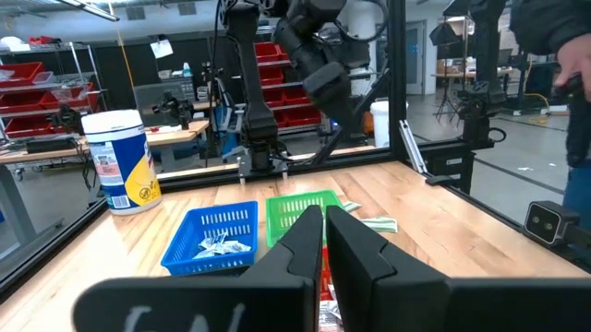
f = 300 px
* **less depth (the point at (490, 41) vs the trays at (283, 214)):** The trays at (283, 214).
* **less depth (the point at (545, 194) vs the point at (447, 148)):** The point at (447, 148).
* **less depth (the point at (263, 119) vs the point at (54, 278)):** The point at (54, 278).
